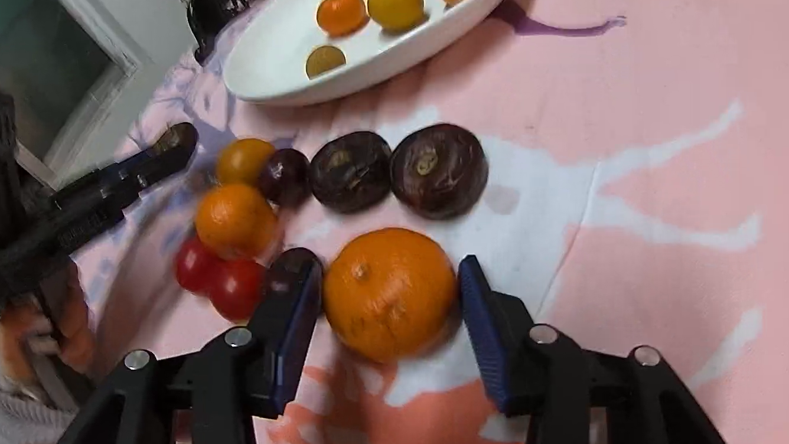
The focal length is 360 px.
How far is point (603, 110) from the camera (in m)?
0.14
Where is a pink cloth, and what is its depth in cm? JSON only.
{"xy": [664, 94], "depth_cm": 12.5}
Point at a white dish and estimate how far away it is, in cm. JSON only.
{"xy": [264, 71], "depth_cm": 28.2}
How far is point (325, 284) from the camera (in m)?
0.12
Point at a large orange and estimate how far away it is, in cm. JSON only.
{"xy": [389, 291], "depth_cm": 10.2}
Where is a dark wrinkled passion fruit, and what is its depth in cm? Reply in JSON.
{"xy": [438, 166], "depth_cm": 13.9}
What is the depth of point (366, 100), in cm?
21.2
